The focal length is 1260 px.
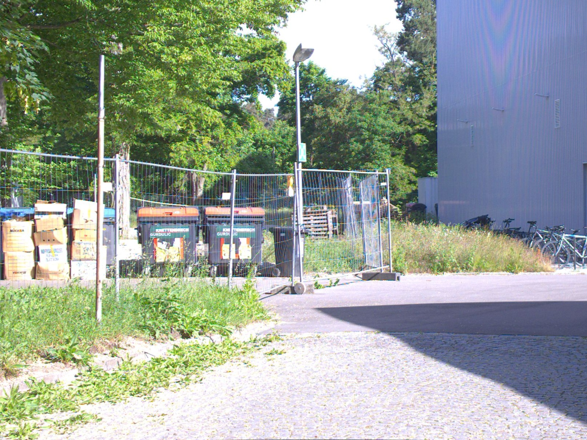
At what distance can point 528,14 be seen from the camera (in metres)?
58.1

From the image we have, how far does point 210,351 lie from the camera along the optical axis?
41.5 ft

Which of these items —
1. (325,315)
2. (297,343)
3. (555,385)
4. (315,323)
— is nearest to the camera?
(555,385)

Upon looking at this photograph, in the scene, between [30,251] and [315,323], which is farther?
[30,251]

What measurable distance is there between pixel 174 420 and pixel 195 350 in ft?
10.6

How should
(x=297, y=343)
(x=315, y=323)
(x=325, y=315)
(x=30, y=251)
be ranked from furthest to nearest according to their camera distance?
(x=30, y=251)
(x=325, y=315)
(x=315, y=323)
(x=297, y=343)

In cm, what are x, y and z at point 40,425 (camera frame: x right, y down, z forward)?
(-176, 142, 879)

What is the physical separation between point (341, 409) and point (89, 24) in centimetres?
1818

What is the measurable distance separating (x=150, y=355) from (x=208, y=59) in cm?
1327

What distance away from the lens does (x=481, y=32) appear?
67977 millimetres

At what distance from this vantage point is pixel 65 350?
1157 centimetres

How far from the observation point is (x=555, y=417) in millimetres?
8870

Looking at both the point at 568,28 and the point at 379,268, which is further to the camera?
the point at 568,28

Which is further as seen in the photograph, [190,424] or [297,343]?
[297,343]

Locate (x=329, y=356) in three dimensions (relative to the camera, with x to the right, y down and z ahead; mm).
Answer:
(351, 1337, 12388)

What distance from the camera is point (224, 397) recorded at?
9.81 m

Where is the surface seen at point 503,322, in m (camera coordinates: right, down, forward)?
(2.59, 1.25, 15.44)

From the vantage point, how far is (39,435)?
322 inches

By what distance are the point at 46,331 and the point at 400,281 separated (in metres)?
12.2

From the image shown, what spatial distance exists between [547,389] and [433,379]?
1076mm

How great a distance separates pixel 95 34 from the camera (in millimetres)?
27022

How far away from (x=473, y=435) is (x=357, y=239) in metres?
25.2

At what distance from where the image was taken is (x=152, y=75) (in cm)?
2593
